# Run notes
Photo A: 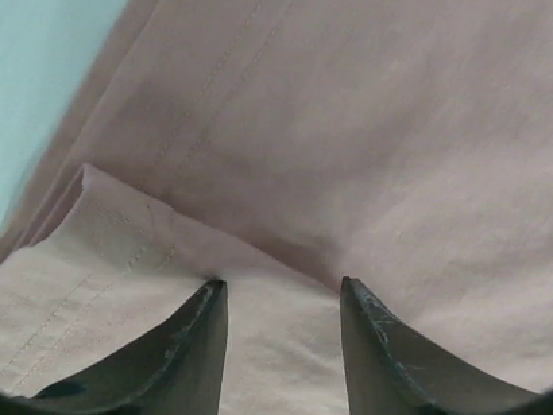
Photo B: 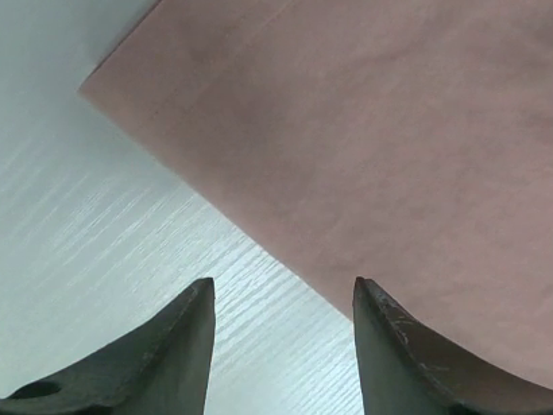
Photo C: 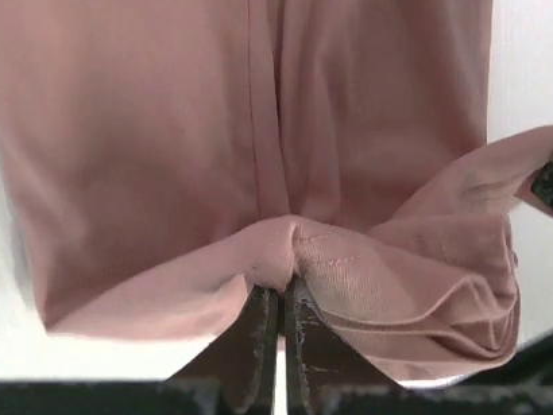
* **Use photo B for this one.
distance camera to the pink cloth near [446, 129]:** 7.3 inches
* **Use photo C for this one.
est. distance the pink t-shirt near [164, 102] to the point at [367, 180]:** 3.8 inches
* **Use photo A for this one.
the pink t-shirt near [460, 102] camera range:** 5.7 inches
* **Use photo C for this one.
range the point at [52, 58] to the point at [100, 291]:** 3.4 inches
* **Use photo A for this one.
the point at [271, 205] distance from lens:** 5.9 inches
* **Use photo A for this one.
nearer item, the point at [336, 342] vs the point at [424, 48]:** The point at [424, 48]
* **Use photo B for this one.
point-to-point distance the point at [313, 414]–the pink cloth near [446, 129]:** 5.1 inches
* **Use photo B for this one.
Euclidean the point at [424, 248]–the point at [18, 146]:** 5.7 inches
